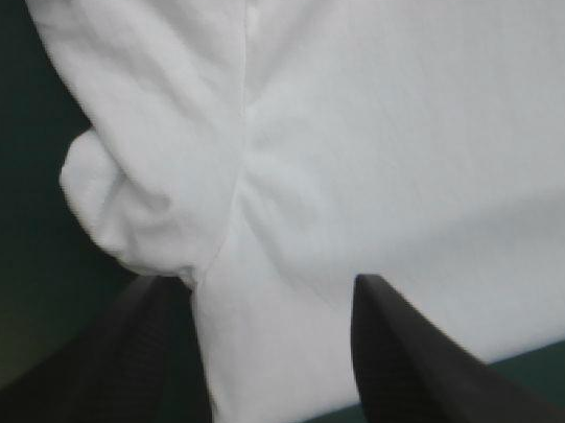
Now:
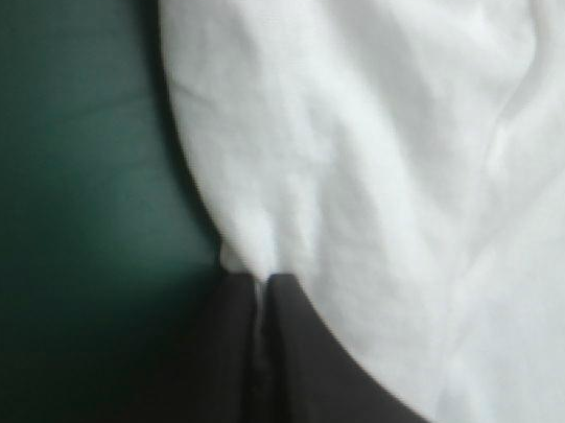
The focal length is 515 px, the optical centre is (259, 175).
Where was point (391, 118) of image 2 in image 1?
[169, 22]
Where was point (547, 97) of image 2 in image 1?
out of view
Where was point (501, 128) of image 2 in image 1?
[255, 8]
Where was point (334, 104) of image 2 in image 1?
[128, 23]
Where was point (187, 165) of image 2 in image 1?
[62, 81]
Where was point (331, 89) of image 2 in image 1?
[125, 15]
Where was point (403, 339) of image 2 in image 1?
[206, 143]
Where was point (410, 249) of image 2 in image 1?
[197, 91]
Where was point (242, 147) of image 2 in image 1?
[82, 61]
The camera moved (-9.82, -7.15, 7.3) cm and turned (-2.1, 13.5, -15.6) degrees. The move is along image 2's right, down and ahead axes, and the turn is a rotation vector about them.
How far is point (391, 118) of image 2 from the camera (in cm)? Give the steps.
Match in image 1: (169, 22)
Lens distortion: small
Corrected for the turn = (169, 22) rotated by (2.1, -13.5, 15.6) degrees = (88, -46)
Shift in x = 88 - 391 = -303 px
Pixels from centre = 88 - 259 = -171 px
Depth = (focal length · move right - pixels from centre · move ahead) / shift = (515 · (-9.82) - (-171) · 7.3) / (-303) = (-5057.3 - (-1248.3)) / (-303) = -3809 / (-303) = 12.6 cm
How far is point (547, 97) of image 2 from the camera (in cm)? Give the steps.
Match in image 1: out of view, so can't triangulate
Depth ≈ 14.7 cm
